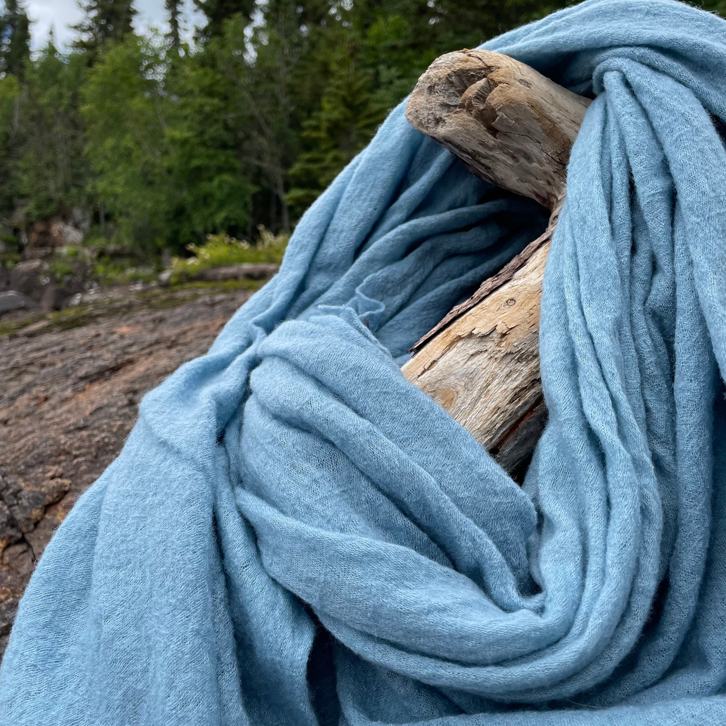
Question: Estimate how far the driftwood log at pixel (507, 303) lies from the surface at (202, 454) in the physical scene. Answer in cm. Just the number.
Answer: 24.7

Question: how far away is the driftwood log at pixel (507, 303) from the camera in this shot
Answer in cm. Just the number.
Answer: 56.8

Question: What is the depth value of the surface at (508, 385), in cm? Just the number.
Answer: 55.8

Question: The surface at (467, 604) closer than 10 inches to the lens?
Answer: no

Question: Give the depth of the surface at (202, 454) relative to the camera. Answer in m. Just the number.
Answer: 0.540

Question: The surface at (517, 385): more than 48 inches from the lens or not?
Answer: no

